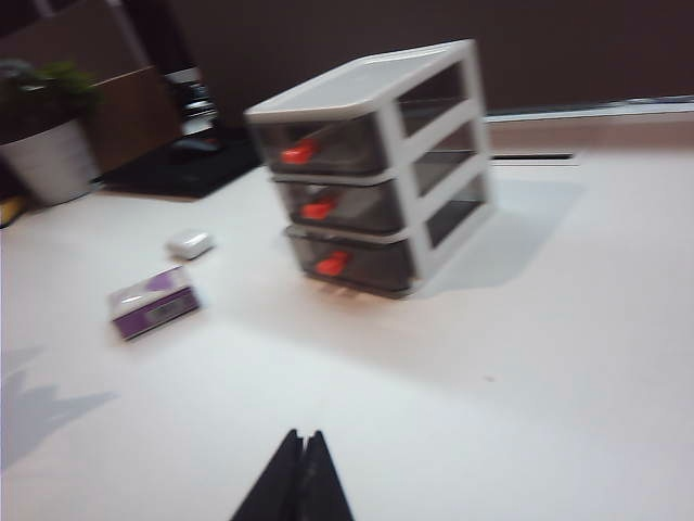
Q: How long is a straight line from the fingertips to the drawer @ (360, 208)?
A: around 28.9 centimetres
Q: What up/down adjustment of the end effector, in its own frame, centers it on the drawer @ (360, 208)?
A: down: 8.2 centimetres
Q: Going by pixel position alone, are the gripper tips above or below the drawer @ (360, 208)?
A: below
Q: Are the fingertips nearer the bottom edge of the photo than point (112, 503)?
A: no
